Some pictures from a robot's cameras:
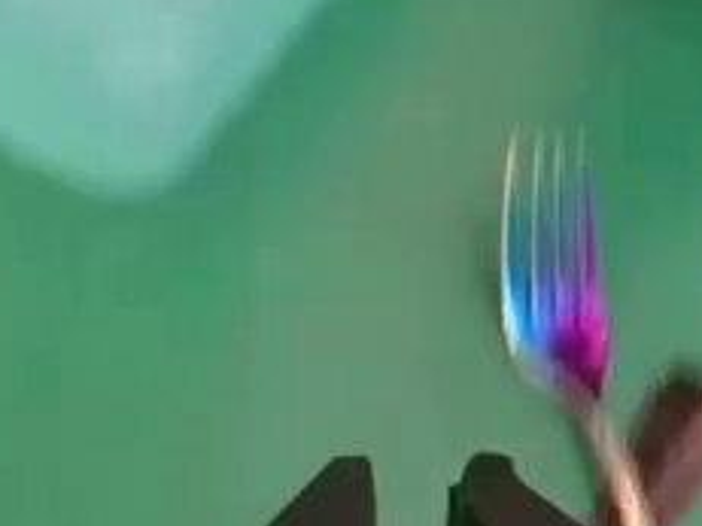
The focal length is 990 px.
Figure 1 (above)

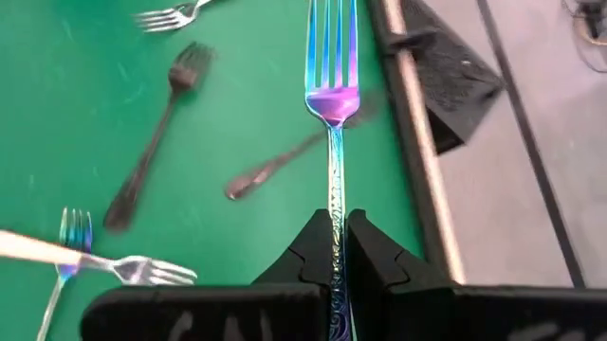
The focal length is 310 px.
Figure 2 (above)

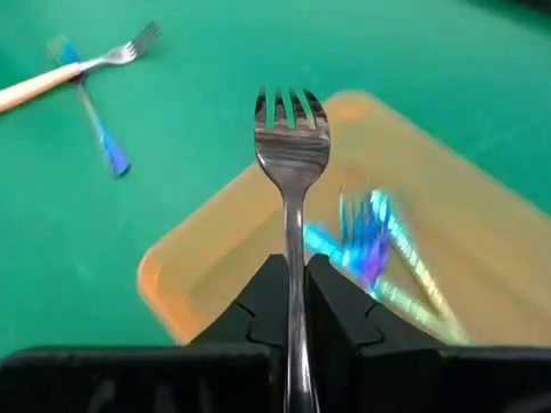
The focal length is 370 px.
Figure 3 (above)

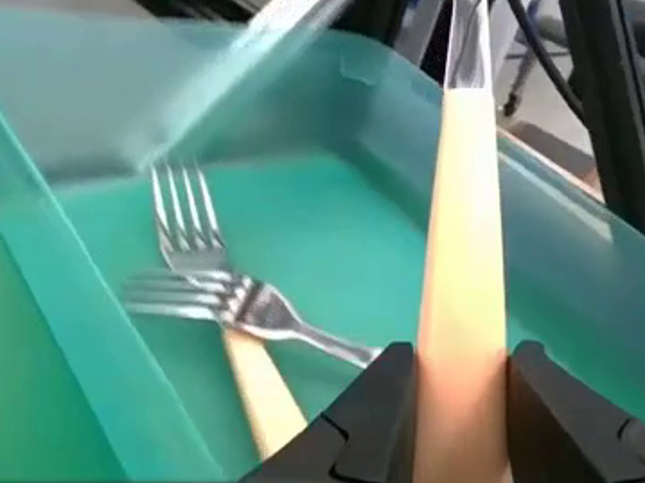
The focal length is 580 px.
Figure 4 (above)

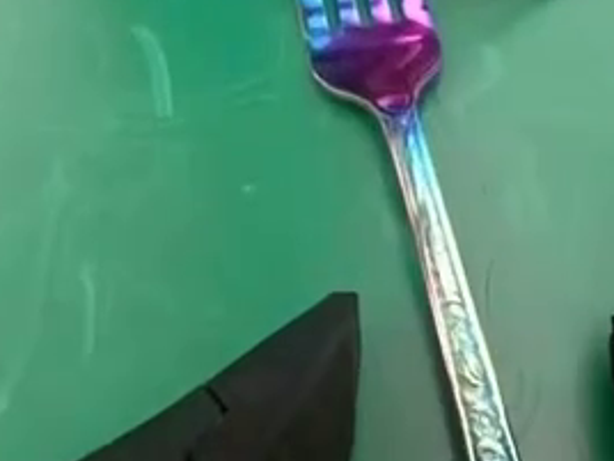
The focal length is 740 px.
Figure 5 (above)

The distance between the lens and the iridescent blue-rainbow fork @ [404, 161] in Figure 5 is 114 millimetres.
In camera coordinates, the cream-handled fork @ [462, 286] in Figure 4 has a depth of 108 millimetres.
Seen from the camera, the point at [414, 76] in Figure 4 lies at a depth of 278 millimetres.
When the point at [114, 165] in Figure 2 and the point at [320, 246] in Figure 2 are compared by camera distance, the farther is the point at [114, 165] in Figure 2.
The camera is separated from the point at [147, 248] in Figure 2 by 271 millimetres.
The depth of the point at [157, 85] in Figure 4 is 242 millimetres.
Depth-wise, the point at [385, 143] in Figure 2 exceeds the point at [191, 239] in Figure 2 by 77 millimetres.
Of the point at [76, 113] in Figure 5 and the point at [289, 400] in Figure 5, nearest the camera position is the point at [289, 400] in Figure 5.
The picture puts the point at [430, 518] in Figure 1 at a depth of 189 millimetres.
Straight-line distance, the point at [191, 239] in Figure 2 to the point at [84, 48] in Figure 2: 213 millimetres.
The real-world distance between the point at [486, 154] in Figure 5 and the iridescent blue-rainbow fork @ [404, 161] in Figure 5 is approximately 14 millimetres.
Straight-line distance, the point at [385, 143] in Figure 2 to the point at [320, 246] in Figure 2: 303 millimetres.
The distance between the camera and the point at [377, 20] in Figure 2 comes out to 385 millimetres.
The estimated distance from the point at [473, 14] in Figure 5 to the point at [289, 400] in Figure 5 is 85 millimetres.
